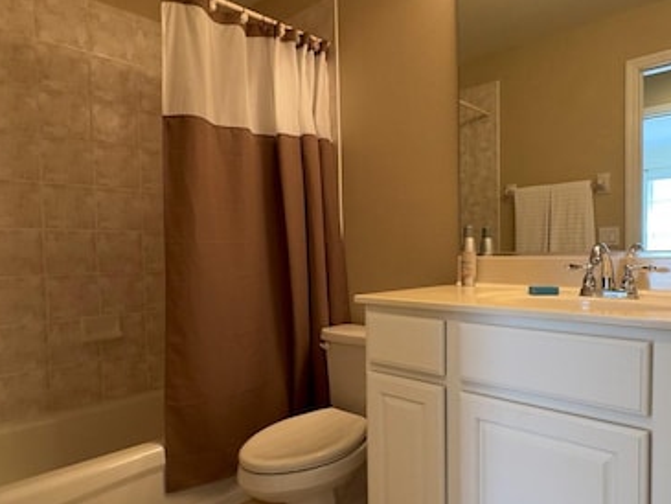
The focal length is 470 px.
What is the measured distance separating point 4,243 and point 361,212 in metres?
1.42

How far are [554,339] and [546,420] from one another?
0.58 feet

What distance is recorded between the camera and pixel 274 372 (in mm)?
1909

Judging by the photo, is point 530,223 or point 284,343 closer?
point 530,223

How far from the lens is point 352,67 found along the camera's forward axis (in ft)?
6.87

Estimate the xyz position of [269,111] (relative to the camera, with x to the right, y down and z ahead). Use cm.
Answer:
(-25, -56, 196)

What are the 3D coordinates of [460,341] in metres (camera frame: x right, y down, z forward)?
(0.31, 0.22, 1.10)

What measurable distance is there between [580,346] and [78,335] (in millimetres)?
2063

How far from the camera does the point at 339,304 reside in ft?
6.79

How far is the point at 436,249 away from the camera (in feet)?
5.85

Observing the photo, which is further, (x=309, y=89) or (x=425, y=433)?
(x=309, y=89)

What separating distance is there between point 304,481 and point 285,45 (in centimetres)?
166

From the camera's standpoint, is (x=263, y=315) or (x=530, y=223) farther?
(x=263, y=315)

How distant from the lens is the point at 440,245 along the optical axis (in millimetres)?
1772

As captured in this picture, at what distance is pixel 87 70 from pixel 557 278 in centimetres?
213

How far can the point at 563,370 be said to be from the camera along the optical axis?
916 millimetres

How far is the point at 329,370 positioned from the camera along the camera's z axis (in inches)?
74.4

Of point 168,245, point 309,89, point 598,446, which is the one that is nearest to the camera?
point 598,446

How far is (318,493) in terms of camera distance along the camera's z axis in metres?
1.48

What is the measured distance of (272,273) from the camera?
77.1 inches

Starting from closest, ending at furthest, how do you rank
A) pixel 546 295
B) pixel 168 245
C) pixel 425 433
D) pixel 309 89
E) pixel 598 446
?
pixel 598 446 → pixel 425 433 → pixel 546 295 → pixel 168 245 → pixel 309 89

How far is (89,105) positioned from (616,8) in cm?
210

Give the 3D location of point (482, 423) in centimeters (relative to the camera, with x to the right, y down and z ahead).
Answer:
(35, 41, 105)
